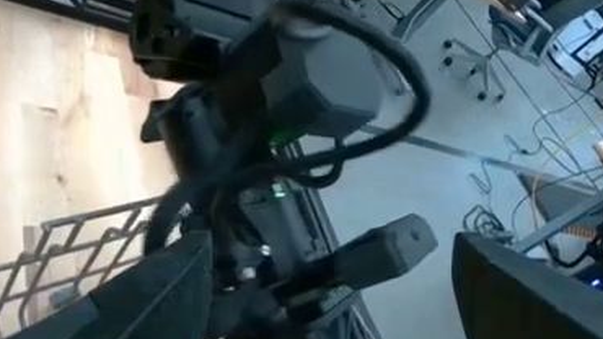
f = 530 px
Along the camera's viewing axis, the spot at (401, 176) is 262 centimetres out.
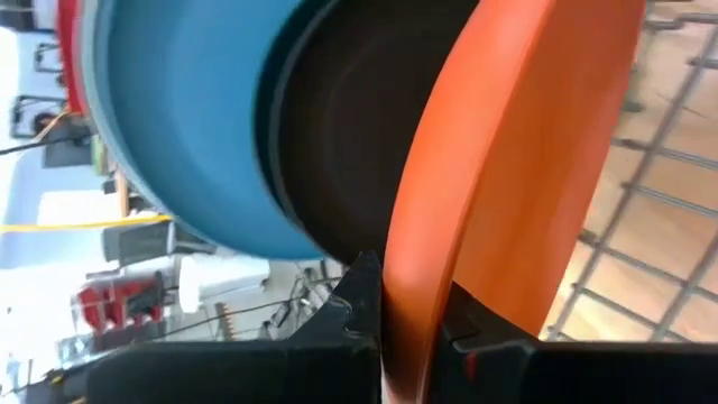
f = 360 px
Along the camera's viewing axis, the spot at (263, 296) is 297 centimetres out.
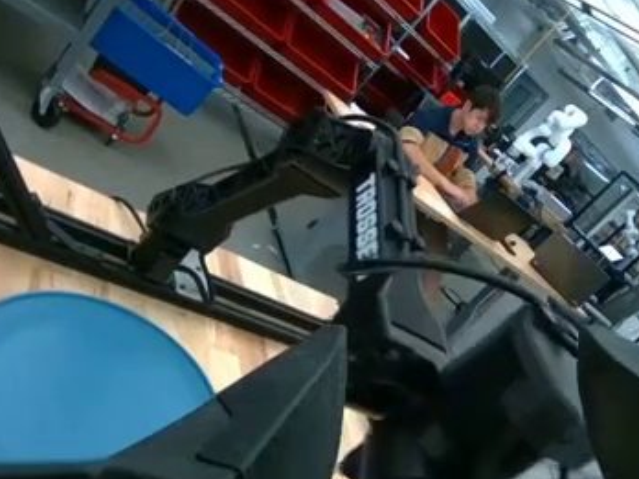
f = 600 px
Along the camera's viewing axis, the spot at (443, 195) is 284 centimetres out.
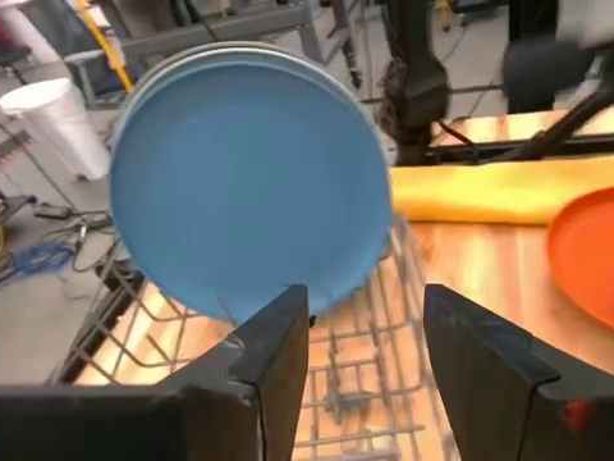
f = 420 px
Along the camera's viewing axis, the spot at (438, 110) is 53 centimetres out.
